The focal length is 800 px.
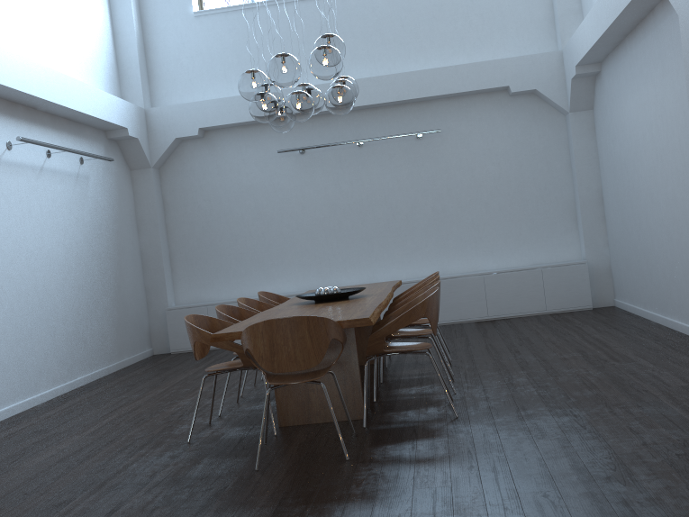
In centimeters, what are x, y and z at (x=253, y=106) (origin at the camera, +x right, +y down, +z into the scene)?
(-70, -117, 615)

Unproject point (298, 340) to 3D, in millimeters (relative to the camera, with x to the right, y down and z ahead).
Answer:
(-257, 461, 4473)

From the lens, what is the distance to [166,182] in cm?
1119

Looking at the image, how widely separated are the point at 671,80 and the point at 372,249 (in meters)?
4.87

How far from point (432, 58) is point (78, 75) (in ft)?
14.9

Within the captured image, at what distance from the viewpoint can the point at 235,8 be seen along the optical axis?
11.0 metres

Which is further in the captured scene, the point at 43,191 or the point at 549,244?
the point at 549,244

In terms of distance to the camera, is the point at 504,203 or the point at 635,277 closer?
the point at 635,277

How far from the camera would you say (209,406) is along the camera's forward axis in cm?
658

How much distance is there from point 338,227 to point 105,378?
145 inches

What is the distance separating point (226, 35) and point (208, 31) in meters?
0.26

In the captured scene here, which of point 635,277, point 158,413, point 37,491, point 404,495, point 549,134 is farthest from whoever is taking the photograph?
point 549,134

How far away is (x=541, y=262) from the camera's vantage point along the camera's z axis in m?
10.7

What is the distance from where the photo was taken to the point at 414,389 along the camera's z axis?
6.26 meters

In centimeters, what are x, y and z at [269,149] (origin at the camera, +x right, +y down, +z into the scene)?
(-103, -151, 1102)

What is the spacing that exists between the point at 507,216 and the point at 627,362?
15.0 feet

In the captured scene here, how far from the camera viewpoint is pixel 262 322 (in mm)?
4474

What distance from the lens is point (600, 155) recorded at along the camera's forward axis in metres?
10.1

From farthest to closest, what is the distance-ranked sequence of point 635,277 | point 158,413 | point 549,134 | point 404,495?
point 549,134 > point 635,277 > point 158,413 > point 404,495

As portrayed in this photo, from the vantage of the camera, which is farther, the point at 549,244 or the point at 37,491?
the point at 549,244

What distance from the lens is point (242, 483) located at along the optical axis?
167 inches

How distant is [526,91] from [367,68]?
2138 millimetres

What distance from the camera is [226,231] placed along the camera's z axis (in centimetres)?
1112
